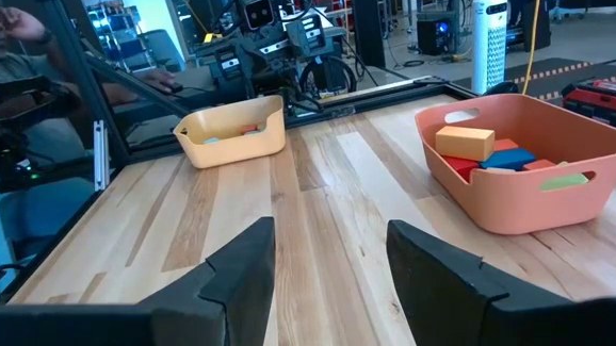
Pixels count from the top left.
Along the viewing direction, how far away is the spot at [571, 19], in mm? roughly 5136mm
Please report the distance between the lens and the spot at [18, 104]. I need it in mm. roughly 756mm
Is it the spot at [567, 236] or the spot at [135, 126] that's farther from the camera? the spot at [135, 126]
